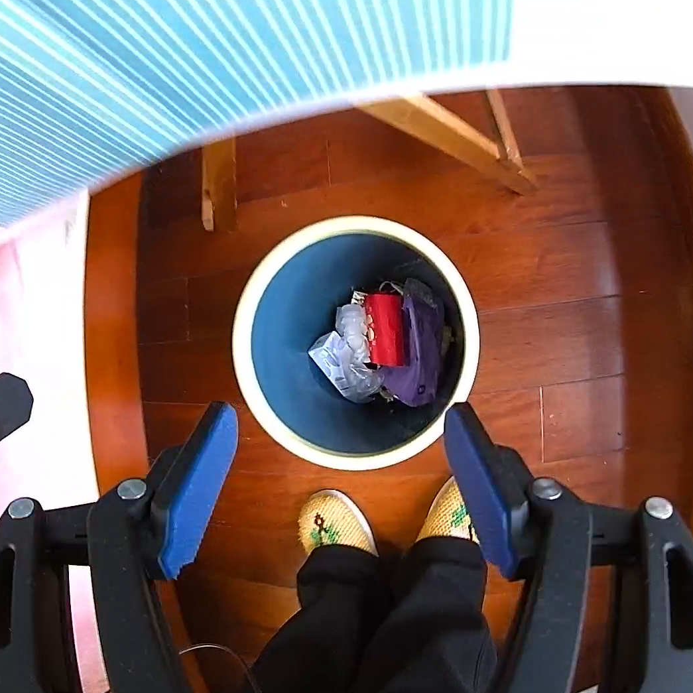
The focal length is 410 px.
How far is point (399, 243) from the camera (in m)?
0.397
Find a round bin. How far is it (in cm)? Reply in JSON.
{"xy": [254, 384], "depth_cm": 39.4}
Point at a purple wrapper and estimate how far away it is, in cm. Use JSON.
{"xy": [422, 345], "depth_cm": 49.1}
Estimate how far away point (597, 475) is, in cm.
49.9
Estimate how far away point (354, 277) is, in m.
0.532
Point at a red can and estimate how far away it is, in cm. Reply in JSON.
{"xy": [386, 328], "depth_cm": 51.9}
